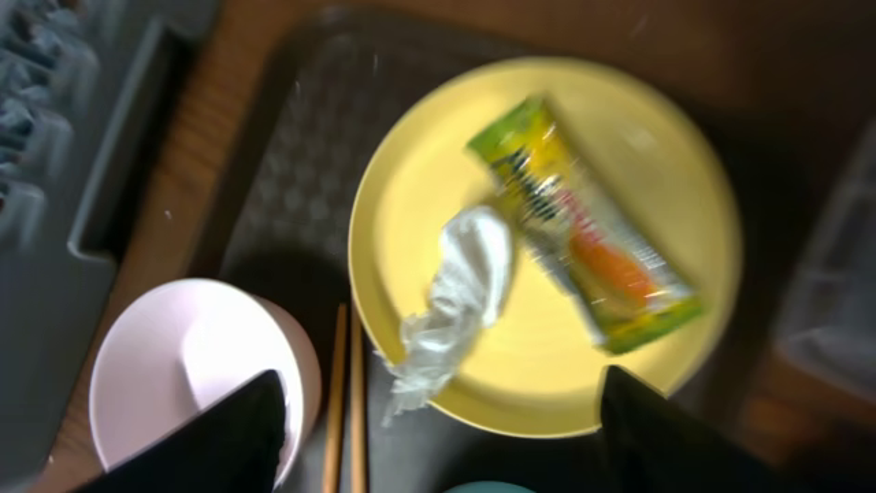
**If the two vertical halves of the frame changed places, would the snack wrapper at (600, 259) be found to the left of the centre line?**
yes

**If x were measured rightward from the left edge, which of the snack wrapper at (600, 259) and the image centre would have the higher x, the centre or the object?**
the object

